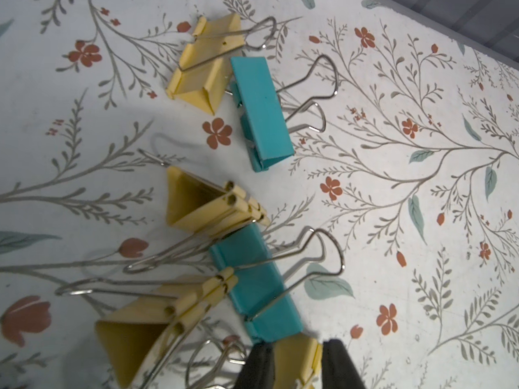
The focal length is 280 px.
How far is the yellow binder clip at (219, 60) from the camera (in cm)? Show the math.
Real span ≈ 5.2 cm
Endpoints: (197, 107), (240, 19)
Span in the image = √((240 - 197)² + (107 - 19)²) = 98 px
Distance = focal length · real span / span in the image = 280 · 5.2 / 98 = 14.9 cm
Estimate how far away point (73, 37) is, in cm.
13.4
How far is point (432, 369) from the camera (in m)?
0.170
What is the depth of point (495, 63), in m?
0.289
